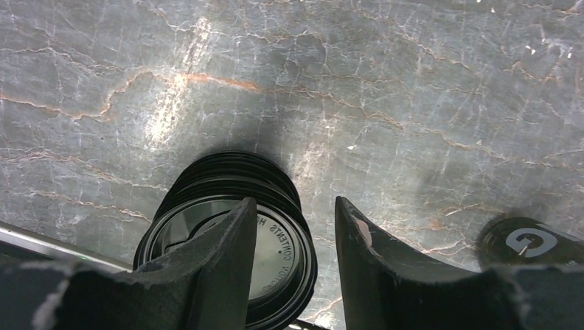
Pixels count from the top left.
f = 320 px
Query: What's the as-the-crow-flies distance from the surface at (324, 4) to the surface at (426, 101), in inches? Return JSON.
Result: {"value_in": 4.0}
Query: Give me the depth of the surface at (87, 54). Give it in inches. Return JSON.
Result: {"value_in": 7.8}
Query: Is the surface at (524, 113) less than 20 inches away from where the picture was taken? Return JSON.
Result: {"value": true}
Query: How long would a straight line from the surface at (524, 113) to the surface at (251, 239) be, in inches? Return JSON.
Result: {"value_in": 9.6}
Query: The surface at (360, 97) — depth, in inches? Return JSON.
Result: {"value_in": 8.9}
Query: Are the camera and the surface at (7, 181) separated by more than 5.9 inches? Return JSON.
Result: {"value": true}
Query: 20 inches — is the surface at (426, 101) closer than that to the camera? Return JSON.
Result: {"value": true}
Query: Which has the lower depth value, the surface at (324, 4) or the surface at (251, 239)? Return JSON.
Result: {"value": "surface at (251, 239)"}
